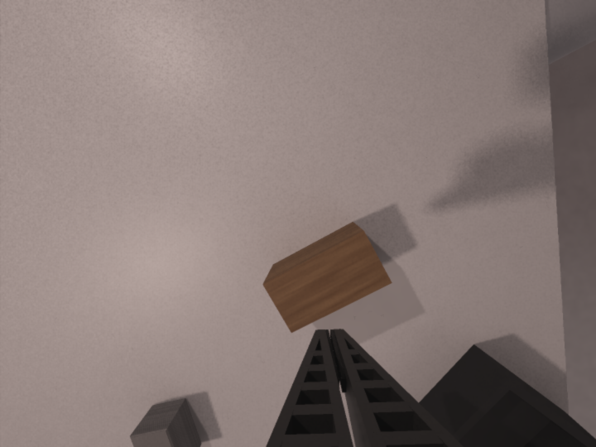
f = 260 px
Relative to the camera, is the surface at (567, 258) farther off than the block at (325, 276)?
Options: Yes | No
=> Yes
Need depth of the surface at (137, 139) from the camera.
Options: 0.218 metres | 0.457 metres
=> 0.218 metres
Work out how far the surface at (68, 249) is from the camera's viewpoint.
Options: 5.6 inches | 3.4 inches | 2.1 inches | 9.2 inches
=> 9.2 inches
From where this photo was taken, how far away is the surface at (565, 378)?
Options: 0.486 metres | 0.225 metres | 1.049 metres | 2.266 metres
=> 0.225 metres
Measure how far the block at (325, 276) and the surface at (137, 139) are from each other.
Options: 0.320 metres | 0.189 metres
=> 0.189 metres
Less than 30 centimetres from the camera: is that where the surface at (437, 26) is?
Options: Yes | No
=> Yes
